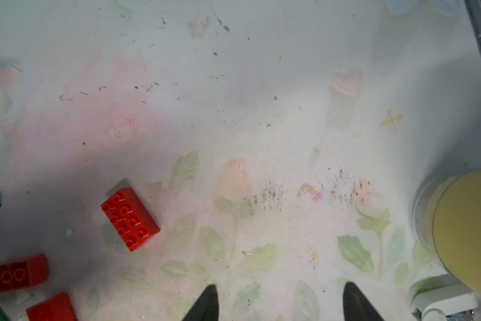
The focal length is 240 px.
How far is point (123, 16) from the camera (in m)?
0.306
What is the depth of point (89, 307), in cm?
30.0
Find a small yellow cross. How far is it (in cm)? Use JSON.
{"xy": [391, 119], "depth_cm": 28.2}
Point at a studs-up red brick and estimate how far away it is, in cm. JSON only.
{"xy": [125, 211], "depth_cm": 27.9}
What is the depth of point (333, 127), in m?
0.286
